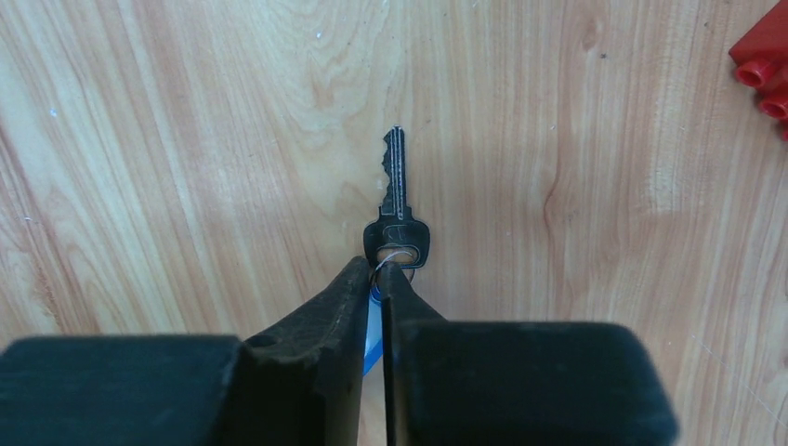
The dark metal key at (398,186): how far in front of the fingers, along the direction the hand points?
1.8 cm
teleop check: sideways distance from claw to the dark metal key at (398,186)?
right by 0.9 cm
